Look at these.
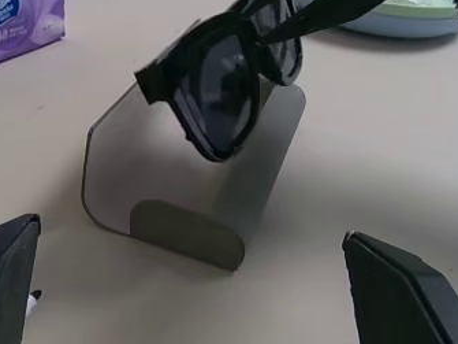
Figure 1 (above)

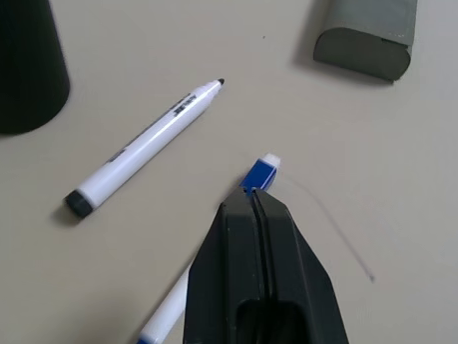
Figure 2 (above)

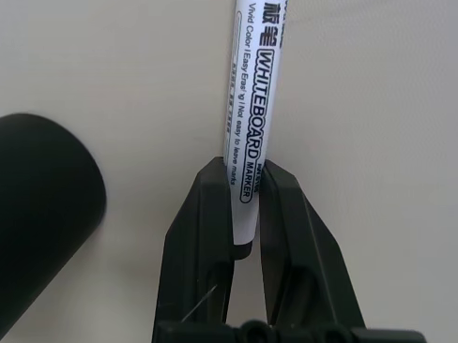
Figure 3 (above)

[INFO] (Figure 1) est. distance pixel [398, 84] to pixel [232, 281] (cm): 26
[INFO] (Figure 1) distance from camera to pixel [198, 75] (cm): 22
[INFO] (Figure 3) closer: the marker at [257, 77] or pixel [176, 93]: marker at [257, 77]
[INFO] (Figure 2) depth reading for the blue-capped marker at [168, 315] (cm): 17
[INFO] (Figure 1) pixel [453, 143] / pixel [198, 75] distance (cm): 23
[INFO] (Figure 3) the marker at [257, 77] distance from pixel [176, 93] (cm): 3
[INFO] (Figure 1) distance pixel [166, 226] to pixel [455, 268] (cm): 15
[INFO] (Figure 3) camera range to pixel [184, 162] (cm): 14
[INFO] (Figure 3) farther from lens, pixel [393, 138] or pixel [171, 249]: pixel [393, 138]
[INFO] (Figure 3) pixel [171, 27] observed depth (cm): 12
